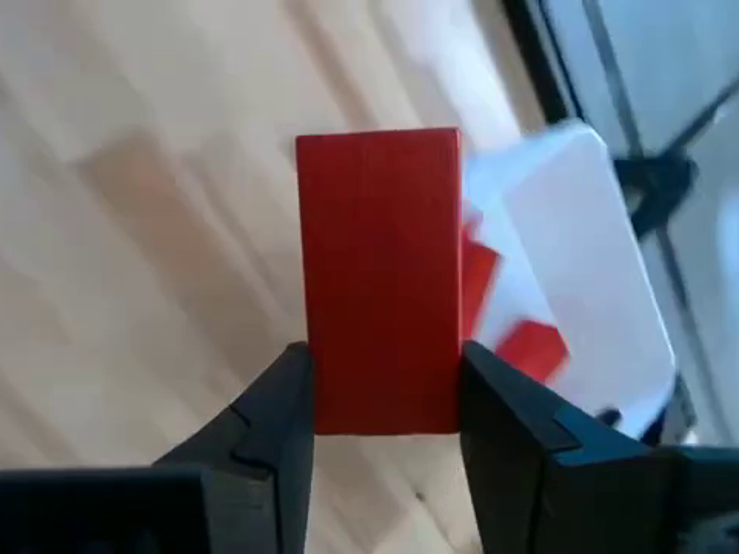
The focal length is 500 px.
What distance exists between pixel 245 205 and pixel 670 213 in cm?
31.5

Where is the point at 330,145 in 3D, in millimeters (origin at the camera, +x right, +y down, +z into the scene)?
(-7, -24, 90)

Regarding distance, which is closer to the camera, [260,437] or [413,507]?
[260,437]

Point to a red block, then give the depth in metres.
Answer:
(381, 277), 0.094 metres

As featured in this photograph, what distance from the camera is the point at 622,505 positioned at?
0.165 ft

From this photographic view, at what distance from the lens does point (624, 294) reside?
325 mm

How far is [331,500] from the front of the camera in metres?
0.31

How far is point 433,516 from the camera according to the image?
0.35m

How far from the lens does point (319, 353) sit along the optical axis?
0.10 metres

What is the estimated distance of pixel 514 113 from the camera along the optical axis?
0.35 m

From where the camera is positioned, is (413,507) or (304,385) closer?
(304,385)

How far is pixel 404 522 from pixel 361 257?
0.992 ft

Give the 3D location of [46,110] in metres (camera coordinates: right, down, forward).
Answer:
(-0.141, -0.073, 0.207)

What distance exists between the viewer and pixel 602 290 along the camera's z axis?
33.3 centimetres

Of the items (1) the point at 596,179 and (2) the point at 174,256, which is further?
(1) the point at 596,179

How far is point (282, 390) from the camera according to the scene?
8.1 cm

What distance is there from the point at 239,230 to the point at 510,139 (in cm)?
20.3

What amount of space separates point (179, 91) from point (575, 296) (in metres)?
0.28
